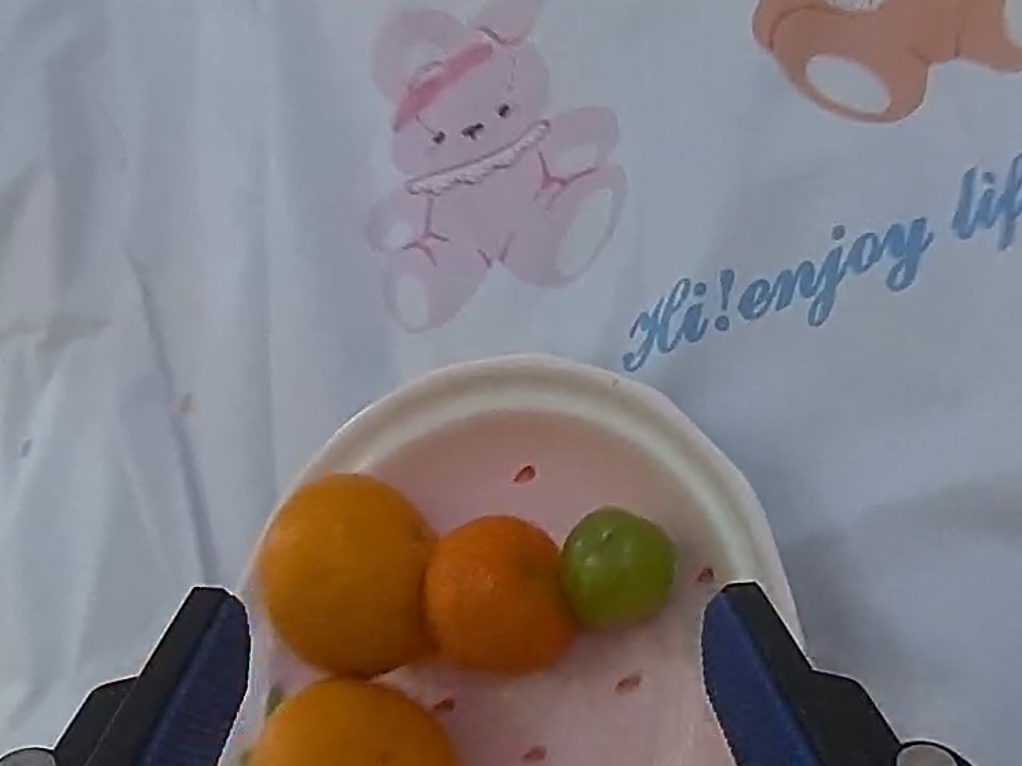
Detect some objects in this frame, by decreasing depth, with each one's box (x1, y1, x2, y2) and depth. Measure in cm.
- orange fruit: [258, 474, 434, 678], 23.2 cm
- orange fruit: [424, 515, 577, 674], 21.7 cm
- green lime: [561, 507, 676, 628], 21.3 cm

